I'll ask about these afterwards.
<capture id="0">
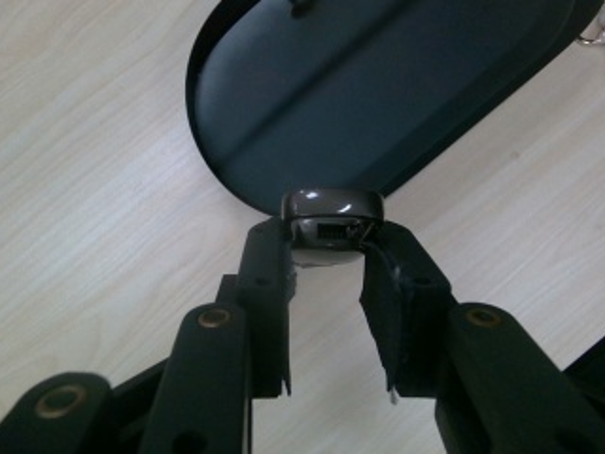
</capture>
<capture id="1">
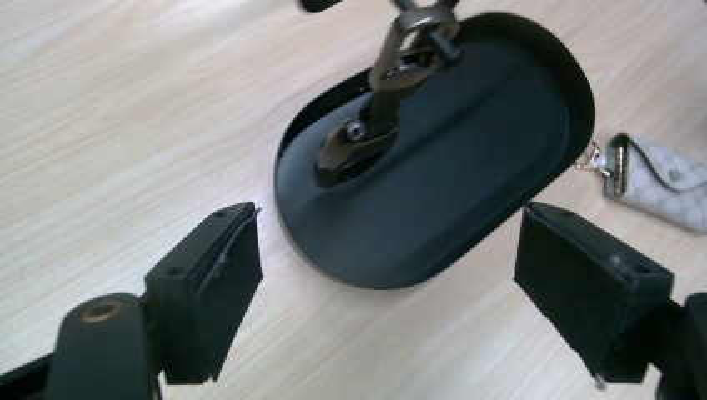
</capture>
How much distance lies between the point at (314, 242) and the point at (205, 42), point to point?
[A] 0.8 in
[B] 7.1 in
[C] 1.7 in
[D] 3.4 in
[B] 7.1 in
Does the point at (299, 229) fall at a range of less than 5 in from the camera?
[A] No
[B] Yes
[A] No
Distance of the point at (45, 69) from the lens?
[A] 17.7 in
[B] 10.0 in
[B] 10.0 in
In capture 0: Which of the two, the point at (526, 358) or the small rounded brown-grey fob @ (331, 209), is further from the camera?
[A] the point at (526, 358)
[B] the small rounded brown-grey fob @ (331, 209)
[B] the small rounded brown-grey fob @ (331, 209)
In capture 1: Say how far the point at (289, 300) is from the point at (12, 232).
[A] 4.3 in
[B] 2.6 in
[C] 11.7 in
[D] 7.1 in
[D] 7.1 in
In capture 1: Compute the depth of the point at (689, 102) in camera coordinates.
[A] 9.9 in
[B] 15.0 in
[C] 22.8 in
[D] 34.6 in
[B] 15.0 in
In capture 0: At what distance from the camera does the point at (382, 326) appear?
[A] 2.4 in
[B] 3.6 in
[B] 3.6 in
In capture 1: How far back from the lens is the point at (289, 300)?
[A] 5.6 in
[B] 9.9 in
[B] 9.9 in
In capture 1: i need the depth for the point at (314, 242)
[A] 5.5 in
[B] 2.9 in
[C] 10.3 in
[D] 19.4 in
[C] 10.3 in
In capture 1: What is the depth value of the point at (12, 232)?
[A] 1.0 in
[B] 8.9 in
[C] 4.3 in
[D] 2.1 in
[B] 8.9 in
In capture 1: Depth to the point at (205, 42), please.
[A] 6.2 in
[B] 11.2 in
[B] 11.2 in
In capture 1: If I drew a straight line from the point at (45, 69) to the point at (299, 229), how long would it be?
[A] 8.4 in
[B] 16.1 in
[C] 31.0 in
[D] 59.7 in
[A] 8.4 in
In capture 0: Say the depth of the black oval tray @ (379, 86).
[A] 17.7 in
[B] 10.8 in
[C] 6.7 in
[B] 10.8 in
